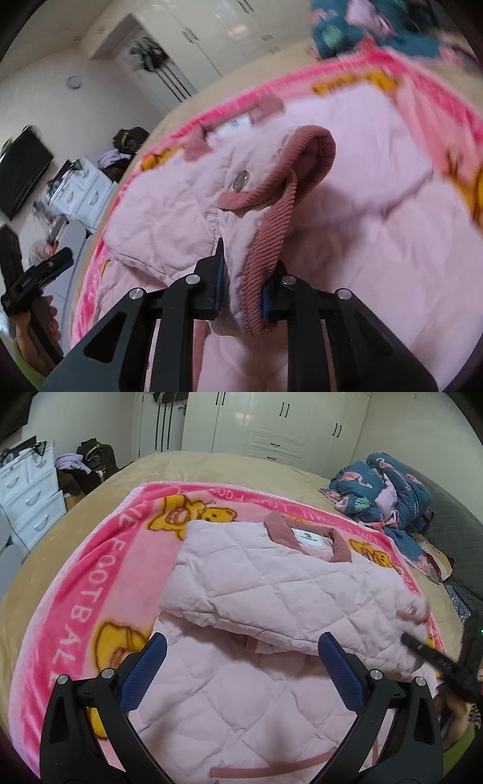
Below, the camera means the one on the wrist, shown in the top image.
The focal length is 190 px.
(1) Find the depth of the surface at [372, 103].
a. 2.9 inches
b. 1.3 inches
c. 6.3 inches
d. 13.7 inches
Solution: c.
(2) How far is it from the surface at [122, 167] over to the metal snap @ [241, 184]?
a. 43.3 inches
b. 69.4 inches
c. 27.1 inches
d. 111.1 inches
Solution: b.
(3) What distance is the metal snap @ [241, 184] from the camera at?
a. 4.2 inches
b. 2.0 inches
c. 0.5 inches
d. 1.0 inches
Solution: a.
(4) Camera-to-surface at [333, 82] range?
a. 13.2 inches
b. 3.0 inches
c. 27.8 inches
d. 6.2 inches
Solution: a.
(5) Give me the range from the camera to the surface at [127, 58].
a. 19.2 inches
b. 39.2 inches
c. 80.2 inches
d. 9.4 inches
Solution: c.
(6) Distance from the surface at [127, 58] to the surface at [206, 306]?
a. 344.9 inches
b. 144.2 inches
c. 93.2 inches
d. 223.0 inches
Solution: b.
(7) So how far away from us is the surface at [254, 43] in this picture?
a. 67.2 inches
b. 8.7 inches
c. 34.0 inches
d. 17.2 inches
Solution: a.
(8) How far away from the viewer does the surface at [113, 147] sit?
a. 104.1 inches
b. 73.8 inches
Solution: b.
